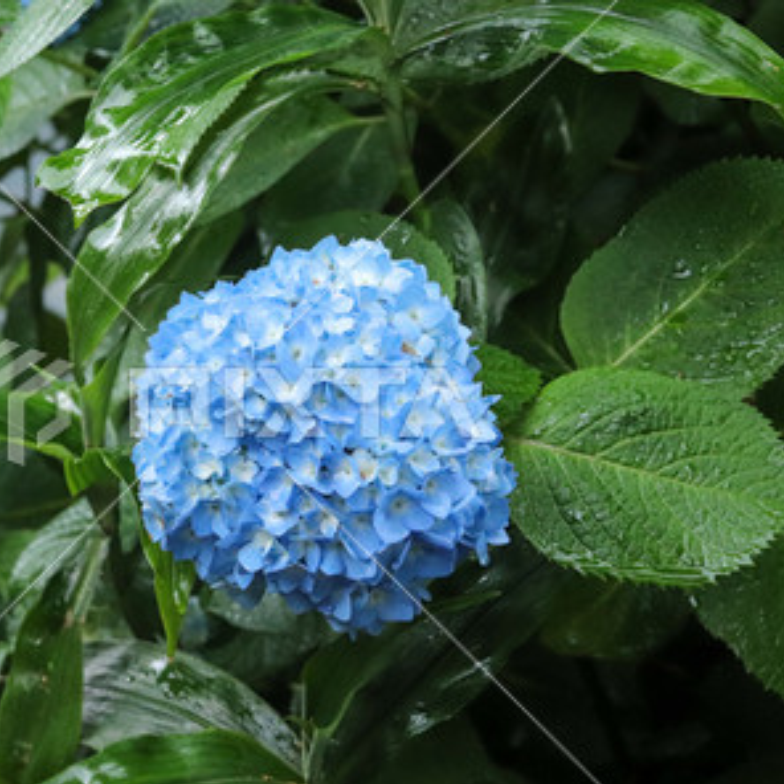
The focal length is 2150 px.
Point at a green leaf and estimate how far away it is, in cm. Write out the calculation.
Pixel: (162, 218)
Endpoints: (70, 343), (303, 78)
Size in pixels = sqrt((303 - 70)**2 + (343 - 78)**2) = 353 px
Physical size ~ 14.5 cm
Depth = focal length * physical size / size in pixels = 2150 * 14.5 / 353 = 88.3 cm
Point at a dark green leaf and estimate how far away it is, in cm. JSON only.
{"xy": [178, 769], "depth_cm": 93.9}
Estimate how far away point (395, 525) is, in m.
0.803
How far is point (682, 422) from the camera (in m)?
0.860
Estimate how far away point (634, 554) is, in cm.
84.5
